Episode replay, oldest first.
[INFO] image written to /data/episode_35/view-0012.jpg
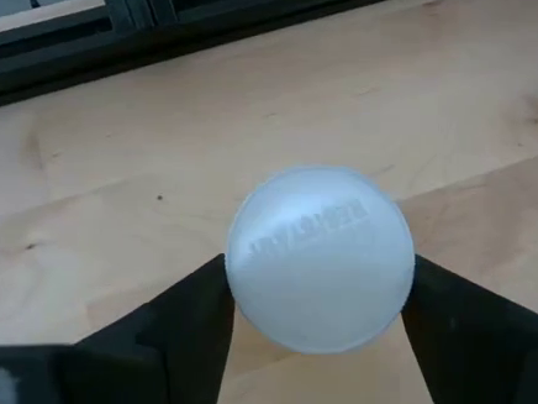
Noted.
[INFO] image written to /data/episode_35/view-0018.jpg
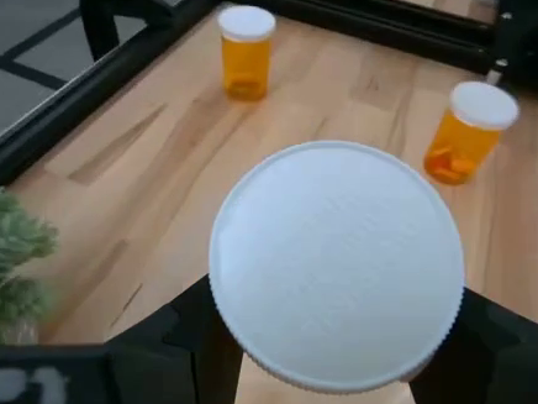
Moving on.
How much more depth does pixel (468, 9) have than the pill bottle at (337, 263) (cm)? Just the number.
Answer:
40.5
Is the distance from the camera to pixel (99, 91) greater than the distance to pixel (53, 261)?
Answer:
yep
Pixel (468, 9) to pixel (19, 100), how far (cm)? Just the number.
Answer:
179.8
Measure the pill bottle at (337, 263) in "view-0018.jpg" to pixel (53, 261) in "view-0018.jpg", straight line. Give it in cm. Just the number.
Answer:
23.3
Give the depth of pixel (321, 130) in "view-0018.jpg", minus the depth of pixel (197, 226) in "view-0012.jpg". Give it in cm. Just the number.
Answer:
17.6
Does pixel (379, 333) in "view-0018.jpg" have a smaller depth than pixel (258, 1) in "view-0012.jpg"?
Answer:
yep
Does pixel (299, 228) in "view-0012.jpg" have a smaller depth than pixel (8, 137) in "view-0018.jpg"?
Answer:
yep
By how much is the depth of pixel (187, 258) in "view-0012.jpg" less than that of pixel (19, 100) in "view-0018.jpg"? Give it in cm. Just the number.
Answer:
155.0
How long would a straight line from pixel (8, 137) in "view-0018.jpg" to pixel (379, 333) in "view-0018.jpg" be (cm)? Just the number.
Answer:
31.2
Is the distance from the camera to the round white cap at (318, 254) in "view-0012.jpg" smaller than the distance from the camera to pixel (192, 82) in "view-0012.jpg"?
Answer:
yep
